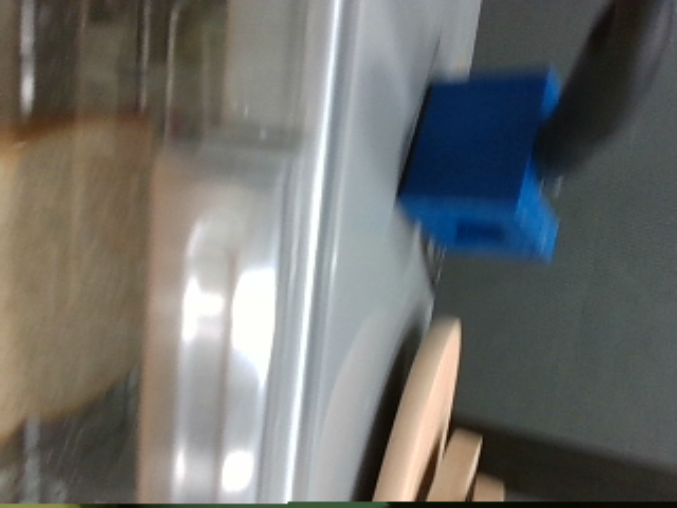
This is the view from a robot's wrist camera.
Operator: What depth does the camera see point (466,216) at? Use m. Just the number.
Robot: 0.20
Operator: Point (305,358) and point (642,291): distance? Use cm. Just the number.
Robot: 34
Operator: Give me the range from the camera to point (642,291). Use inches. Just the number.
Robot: 17
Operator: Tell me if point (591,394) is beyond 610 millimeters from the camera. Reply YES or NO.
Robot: NO
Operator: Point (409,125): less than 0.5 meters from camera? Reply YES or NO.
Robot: YES
